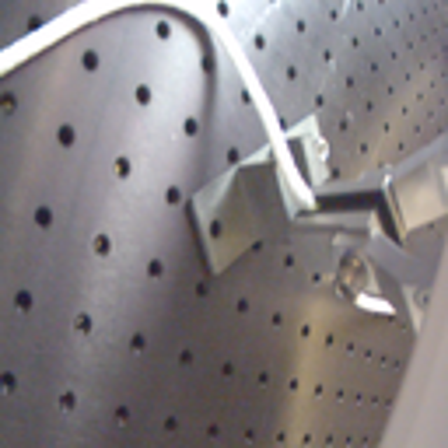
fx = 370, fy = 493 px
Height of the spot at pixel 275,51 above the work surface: 0.00 m
